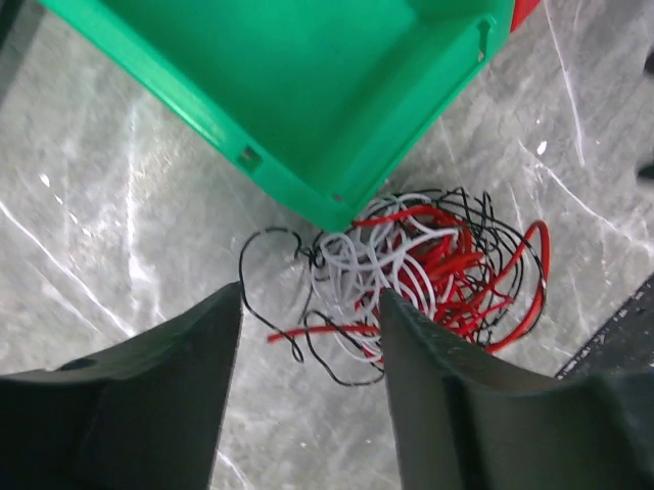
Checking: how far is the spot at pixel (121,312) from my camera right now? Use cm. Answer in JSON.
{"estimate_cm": 21}
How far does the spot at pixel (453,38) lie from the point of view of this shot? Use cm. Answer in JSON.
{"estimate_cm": 17}
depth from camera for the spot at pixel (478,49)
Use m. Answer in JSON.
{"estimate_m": 0.17}
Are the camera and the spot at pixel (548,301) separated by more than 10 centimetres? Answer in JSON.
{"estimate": true}
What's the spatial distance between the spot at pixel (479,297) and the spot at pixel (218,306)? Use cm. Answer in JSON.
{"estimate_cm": 14}
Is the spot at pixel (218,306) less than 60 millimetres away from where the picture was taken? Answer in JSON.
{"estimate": false}
